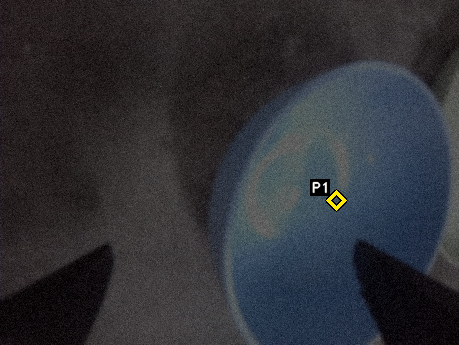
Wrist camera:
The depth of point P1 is 200 millimeters.
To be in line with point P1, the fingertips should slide 61 millimeters to the right.
